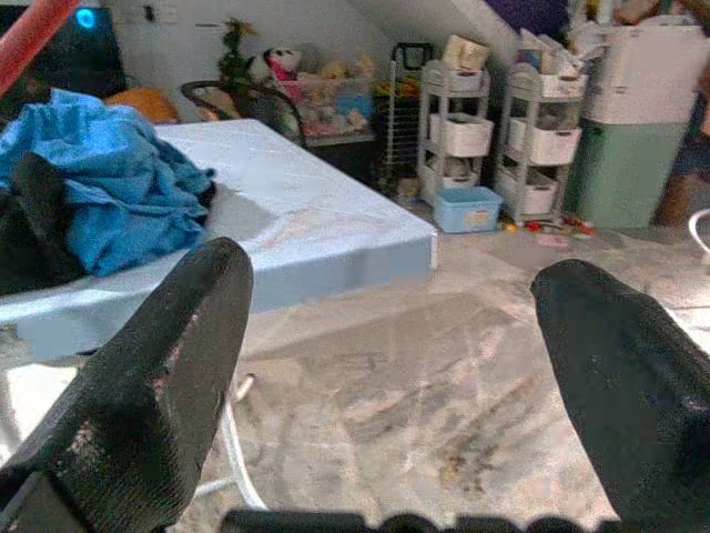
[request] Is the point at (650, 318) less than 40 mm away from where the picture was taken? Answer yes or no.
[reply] No.
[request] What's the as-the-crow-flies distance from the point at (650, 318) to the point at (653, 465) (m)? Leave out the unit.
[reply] 0.022
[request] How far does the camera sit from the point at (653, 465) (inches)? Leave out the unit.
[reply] 2.6
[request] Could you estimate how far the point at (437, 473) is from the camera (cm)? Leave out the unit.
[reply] 100.4
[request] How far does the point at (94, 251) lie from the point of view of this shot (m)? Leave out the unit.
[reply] 0.348
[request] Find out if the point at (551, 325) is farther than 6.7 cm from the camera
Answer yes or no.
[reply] Yes.
